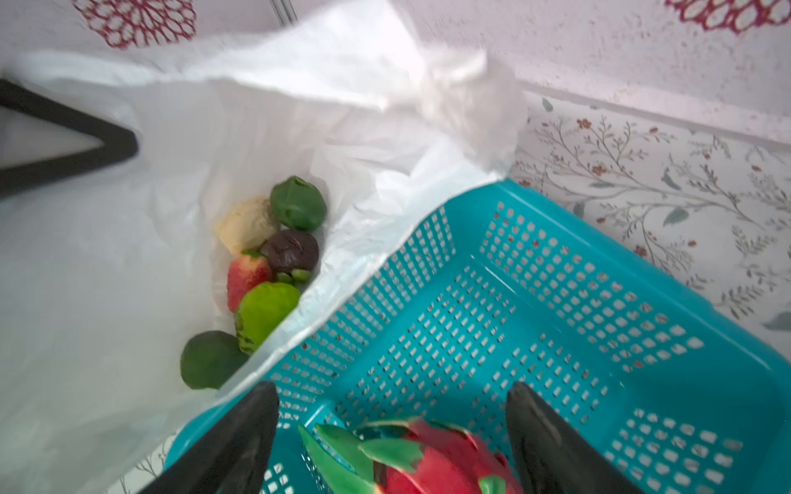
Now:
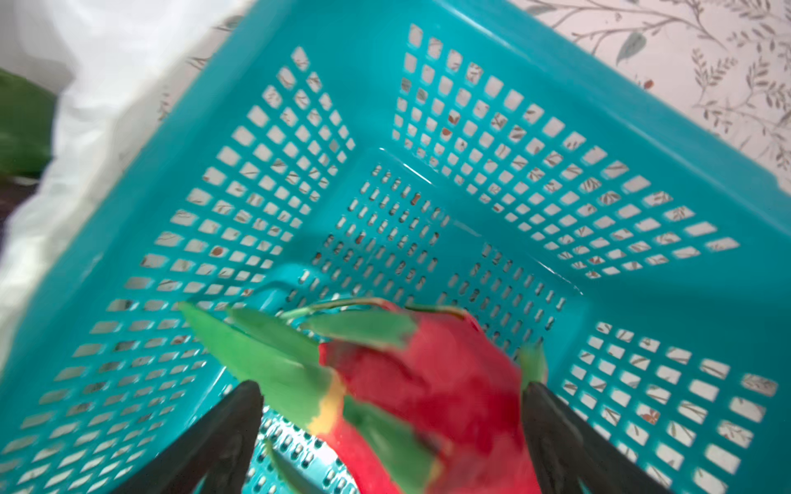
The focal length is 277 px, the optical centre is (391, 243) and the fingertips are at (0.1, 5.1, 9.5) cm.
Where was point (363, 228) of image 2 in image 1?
[454, 304]
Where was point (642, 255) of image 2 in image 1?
[654, 350]
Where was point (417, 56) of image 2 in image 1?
[500, 213]
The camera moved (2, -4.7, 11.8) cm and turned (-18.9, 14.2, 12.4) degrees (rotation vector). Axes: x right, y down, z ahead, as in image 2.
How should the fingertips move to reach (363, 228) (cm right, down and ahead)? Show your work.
Match in image 1: (454, 304)
Lens distortion: small, but non-square pixels can throw off triangulation
Depth by eye ≈ 20.3 cm
Right of the camera = (x − centre x) × depth ÷ focal length = (363 − 391) × 20.3 ÷ 277 = -2.1 cm
Down from the camera = (y − centre y) × depth ÷ focal length = (228 − 243) × 20.3 ÷ 277 = -1.1 cm
From the fingertips = (right, down, depth) − fingertips = (-2.1, -1.1, 20.3) − (0.1, 5.1, 9.5) = (-2.2, -6.2, 10.8) cm
Would closing now pinch that exact spot? no
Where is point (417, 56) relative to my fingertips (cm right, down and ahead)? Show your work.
Match in image 1: (500, 213)
Lens distortion: small, but non-square pixels can throw off triangulation
Depth by eye ≈ 12.9 cm
Right of the camera ≈ 1.2 cm
Down from the camera ≈ -8.1 cm
From the fingertips = (right, down, depth) − fingertips = (1.2, -8.1, 12.9) − (0.1, 5.1, 9.5) = (1.1, -13.2, 3.4) cm
Would closing now pinch that exact spot? no
